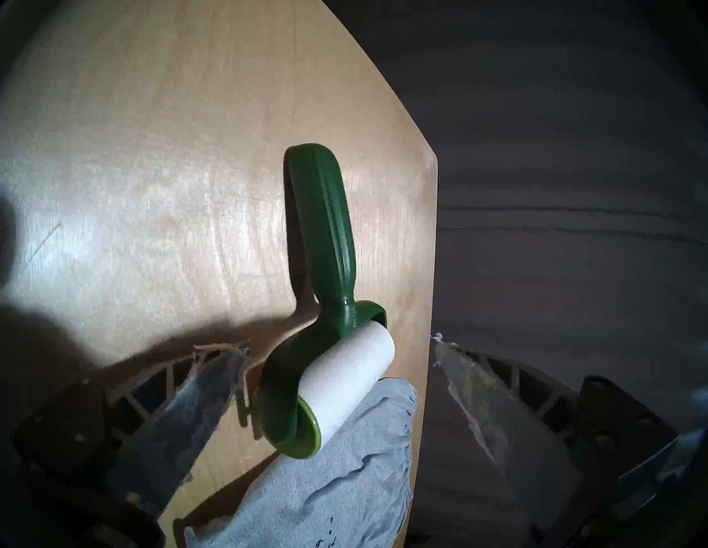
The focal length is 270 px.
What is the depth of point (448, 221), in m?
1.10
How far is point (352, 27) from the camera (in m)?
1.15
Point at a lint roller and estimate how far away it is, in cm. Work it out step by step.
Location: (323, 369)
Edges: (314, 454), (346, 202)
Span in the image = sqrt((346 - 314)**2 + (454 - 202)**2) = 254 px
Actual span ~ 13.2 cm
Depth = focal length * actual span / span in the image = 270 * 13.2 / 254 = 14.0 cm
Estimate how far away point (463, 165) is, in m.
1.04
